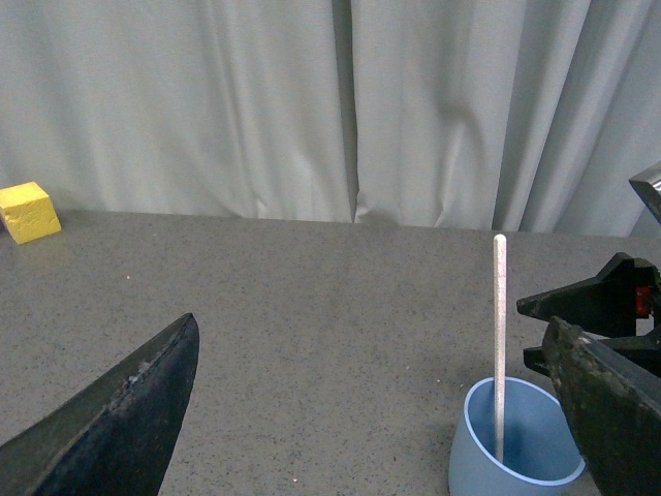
For the next grasp on the stick, shift left or shift right?
right
How does the arm need to move the fingertips, in the gripper frame, to reach the cup (centimeters)?
right 14.0 cm, down 23.5 cm, forward 12.8 cm
Up or down from the gripper's aim in the wrist cam: how far to the stick (centimeters)?
down 12.7 cm
Range to the stick (centimeters)?
28.2 cm
